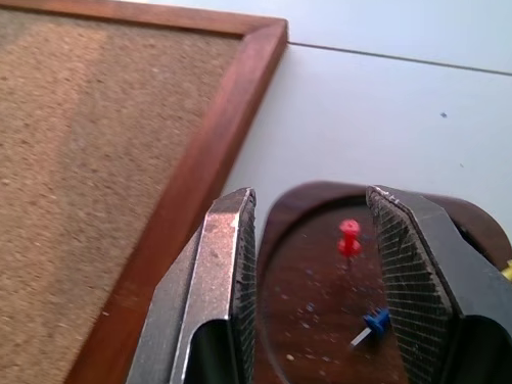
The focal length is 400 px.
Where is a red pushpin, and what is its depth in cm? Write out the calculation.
Pixel: (347, 245)
Endpoints: (349, 220), (349, 261)
Apparent size = 261 − 220 = 41 px
Real size ≈ 1.5 cm
Distance from the camera = focal length × real size ÷ apparent size = 400 × 1.5 ÷ 41 = 14.6 cm
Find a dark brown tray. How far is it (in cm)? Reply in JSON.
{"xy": [314, 382], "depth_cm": 12.6}
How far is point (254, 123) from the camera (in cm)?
19.6
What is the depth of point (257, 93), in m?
0.20
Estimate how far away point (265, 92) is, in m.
0.21
